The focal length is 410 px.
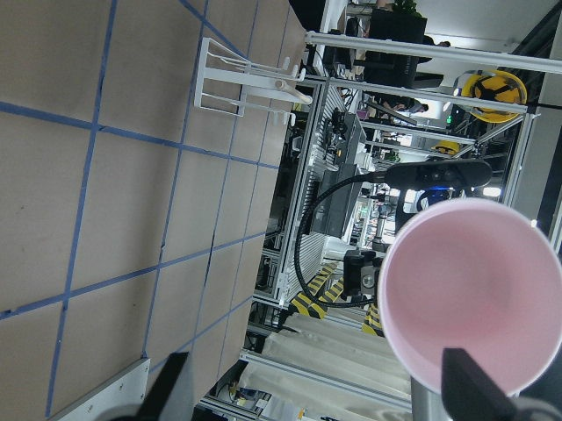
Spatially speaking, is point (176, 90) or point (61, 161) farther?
point (176, 90)

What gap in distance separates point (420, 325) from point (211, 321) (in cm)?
98.6

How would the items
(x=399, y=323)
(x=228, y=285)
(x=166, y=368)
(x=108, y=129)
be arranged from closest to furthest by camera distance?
(x=166, y=368)
(x=399, y=323)
(x=108, y=129)
(x=228, y=285)

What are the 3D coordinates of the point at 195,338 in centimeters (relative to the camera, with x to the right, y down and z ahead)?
(-23.2, 33.3, 107.5)

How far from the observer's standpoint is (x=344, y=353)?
255.2cm

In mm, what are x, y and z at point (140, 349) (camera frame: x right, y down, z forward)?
(-285, 274, 811)

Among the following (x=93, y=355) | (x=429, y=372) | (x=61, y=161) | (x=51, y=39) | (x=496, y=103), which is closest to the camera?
(x=429, y=372)

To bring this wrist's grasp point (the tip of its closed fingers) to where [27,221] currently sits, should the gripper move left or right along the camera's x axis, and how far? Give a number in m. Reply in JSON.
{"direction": "left", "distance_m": 0.319}

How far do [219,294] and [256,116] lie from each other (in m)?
0.519

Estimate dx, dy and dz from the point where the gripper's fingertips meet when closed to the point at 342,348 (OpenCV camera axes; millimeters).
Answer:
(359, 808, 2419)

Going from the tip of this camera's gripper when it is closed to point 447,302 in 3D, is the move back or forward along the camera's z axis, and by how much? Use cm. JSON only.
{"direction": "forward", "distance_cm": 9.1}

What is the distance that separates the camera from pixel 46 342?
559 mm

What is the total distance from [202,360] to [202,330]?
11.6 centimetres

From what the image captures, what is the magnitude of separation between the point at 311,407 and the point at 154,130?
163.9 cm

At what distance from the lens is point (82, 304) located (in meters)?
0.617

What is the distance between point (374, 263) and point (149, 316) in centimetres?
64.4

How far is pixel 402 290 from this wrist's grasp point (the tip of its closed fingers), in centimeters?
11.4

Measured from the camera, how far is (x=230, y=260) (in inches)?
47.28

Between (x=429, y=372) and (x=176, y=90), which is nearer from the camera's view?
(x=429, y=372)

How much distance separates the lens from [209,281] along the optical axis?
1084 millimetres

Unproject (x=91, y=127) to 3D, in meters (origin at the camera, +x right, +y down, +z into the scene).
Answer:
(-0.260, -0.115, 0.553)

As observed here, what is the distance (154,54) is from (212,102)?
0.758ft

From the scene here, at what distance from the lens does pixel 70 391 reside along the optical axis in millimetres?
633

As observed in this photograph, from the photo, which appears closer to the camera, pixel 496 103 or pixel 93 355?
pixel 93 355

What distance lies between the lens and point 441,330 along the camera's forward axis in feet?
0.798

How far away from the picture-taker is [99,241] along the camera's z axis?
0.621m

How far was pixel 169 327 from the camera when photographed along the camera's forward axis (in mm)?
919
